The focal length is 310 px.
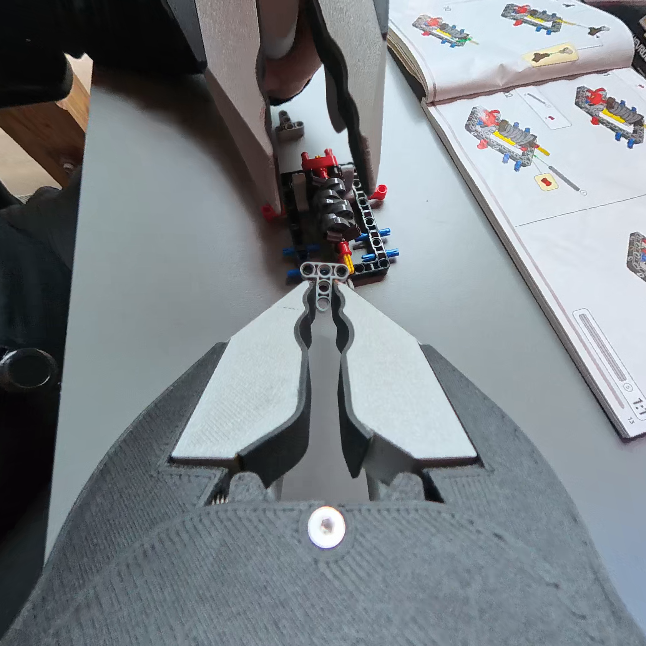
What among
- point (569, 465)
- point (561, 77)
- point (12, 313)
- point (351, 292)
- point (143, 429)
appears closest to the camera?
point (143, 429)

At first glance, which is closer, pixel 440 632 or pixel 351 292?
pixel 440 632

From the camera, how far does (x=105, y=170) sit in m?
0.230

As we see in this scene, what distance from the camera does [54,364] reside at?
22.5 cm

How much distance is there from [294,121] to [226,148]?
0.059 m

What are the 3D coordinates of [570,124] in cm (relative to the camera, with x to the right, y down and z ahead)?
(19.5, -15.6, 23.7)

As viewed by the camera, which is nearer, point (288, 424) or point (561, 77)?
point (288, 424)

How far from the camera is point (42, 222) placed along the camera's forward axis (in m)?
0.332

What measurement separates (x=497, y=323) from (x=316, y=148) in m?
0.182

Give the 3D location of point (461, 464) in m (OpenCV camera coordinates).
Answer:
(0.029, 0.029, 0.065)

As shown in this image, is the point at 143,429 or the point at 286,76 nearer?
the point at 143,429

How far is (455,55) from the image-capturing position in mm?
248

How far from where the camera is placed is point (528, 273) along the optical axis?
0.193 metres

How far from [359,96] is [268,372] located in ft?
0.428

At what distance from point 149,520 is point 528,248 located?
0.233m

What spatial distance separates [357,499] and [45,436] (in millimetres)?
233

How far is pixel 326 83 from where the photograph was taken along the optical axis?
0.174 metres

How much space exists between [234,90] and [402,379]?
137mm

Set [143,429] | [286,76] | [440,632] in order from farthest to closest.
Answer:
[286,76] > [143,429] > [440,632]

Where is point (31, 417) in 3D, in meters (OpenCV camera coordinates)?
(-0.201, 0.065, 0.217)

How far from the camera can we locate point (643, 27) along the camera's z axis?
0.259 m

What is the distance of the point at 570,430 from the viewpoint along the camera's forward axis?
0.164 m

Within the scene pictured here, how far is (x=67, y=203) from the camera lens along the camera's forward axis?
34.6cm
